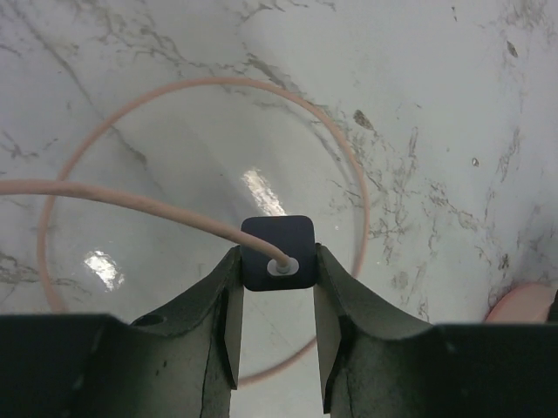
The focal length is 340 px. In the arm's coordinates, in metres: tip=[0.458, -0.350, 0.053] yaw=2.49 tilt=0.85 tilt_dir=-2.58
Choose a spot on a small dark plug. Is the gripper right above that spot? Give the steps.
Small dark plug: at (277, 249)
Spot straight below the gripper: (280, 253)
Gap right in the picture ≈ -0.010 m
Gap up in the picture ≈ 0.008 m
Picture right, in the arm's axes = (cos(yaw), sin(yaw)) = (cos(2.49), sin(2.49)) = (-0.795, 0.606)
Picture up, in the arm's axes = (-sin(yaw), cos(yaw)) = (-0.606, -0.795)
Move = gap right × picture right + gap up × picture up = -0.010 × (-0.795, 0.606) + 0.008 × (-0.606, -0.795) = (0.003, -0.012) m
New position = tip + move = (0.458, -0.350) + (0.003, -0.012) = (0.461, -0.362) m
Length of the move = √(0.003² + (-0.012)²) = 0.012 m
Lined up (within 0.02 m)? 0.012 < 0.02, so yes
